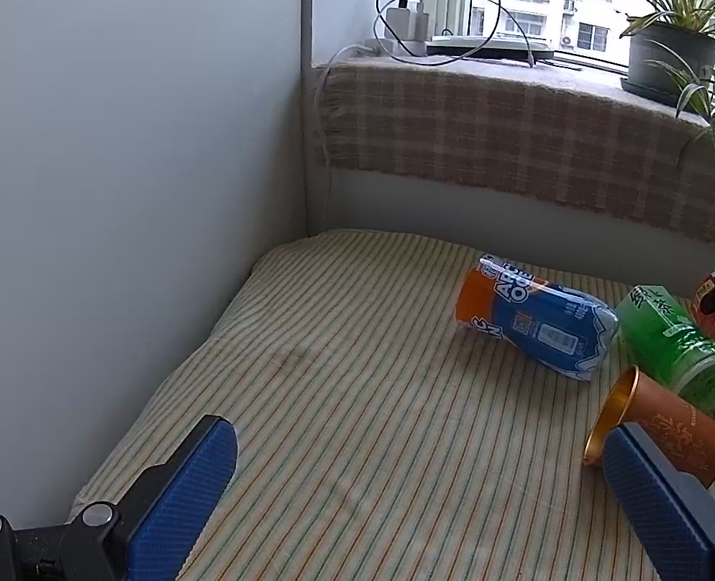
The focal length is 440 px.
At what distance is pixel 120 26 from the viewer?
247 millimetres

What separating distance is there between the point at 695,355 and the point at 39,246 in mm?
463

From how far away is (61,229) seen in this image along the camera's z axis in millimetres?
255

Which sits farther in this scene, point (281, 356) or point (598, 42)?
point (598, 42)

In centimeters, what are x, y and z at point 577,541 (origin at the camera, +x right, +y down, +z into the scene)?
(12.5, 15.0, 20.7)

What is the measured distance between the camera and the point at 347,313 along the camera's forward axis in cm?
39.7

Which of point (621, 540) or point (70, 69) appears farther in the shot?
point (70, 69)

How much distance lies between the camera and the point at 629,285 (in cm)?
47.0

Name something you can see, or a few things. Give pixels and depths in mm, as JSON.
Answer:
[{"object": "blue-orange cup", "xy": [534, 325], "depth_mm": 314}, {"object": "green tea cup", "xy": [674, 343], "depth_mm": 271}, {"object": "orange paper cup", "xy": [667, 429], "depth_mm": 203}]

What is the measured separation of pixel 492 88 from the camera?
432mm

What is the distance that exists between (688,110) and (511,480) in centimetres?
47.4

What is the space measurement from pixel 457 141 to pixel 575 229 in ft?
0.572

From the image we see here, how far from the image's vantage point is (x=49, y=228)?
245 mm

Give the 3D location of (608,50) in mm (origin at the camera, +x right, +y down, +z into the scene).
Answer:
(675, -684, 958)

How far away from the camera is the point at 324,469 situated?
265 millimetres

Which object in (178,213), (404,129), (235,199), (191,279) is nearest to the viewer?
(178,213)

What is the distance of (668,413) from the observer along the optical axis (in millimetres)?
207

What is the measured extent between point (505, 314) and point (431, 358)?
68 mm
